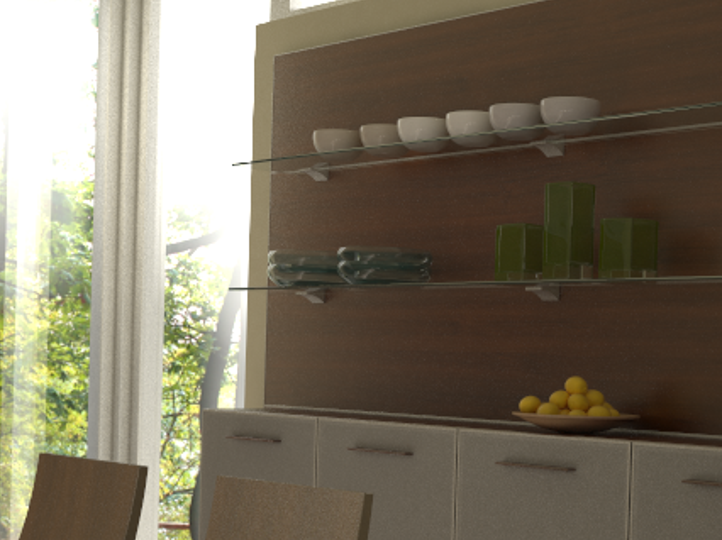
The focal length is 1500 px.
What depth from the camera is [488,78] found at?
4.50m

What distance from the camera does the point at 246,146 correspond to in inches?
226

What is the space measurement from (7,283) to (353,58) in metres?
1.83

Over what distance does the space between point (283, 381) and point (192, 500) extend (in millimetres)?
940

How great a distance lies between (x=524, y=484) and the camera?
3.79 m

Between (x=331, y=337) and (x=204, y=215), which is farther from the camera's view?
(x=204, y=215)

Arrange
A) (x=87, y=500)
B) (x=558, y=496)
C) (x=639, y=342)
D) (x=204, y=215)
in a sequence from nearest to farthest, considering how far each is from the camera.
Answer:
1. (x=87, y=500)
2. (x=558, y=496)
3. (x=639, y=342)
4. (x=204, y=215)

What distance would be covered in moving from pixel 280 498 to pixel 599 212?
2.04 metres

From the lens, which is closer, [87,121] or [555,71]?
[555,71]

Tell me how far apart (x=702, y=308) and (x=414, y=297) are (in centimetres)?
114

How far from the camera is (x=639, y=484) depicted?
3.49 m

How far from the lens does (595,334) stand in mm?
4091

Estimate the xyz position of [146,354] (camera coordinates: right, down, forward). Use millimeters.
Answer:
(-858, 348, 6212)

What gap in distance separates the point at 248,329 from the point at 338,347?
22.8 inches

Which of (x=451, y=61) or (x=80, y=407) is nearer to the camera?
(x=451, y=61)

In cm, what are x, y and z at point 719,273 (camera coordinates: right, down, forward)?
(91, 1, 377)

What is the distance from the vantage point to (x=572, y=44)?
13.9 feet

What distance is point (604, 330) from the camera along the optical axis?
4.07 meters

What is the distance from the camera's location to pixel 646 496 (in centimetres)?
347

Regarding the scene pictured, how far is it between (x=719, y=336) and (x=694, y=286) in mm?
146

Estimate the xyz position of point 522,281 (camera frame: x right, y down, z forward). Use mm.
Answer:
(427, 31, 3965)

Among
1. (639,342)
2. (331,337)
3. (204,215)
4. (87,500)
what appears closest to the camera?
(87,500)

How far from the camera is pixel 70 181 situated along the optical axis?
620cm
